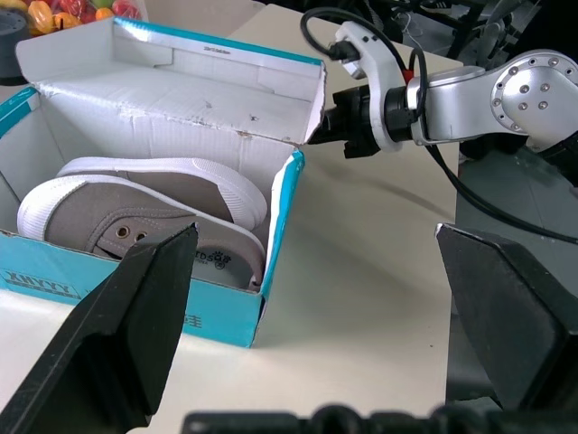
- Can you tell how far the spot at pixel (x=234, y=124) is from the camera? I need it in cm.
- Around 25.8 centimeters.
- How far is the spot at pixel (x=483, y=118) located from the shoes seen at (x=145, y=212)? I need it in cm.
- That's roughly 24.8 centimeters.
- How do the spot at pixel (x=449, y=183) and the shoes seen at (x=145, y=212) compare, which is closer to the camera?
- I'd say the shoes seen at (x=145, y=212).
